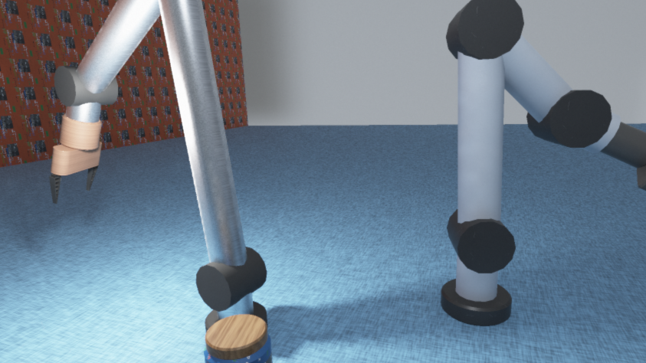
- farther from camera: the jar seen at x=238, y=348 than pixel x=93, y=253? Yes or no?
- no
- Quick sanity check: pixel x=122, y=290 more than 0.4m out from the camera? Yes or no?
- yes
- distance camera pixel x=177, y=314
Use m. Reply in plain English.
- That's 0.765m.
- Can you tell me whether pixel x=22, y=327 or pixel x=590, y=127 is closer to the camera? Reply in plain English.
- I'd say pixel x=590, y=127.
